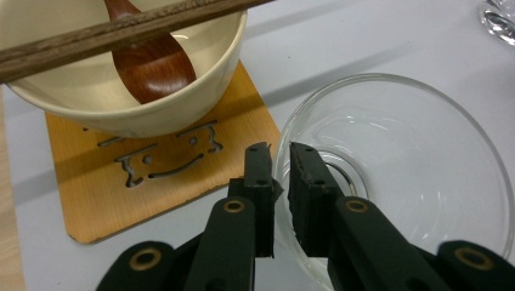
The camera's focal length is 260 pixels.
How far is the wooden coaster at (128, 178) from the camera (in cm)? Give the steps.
True size: about 14.1 cm
Edges: (57, 181), (273, 124)
Size in the image = sqrt((273 - 57)^2 + (181 - 124)^2) = 223 px
Distance = focal length * true size / size in the image = 260 * 14.1 / 223 = 16.4 cm
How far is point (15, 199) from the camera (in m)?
0.16
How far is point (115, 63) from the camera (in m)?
0.15
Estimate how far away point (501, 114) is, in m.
0.19
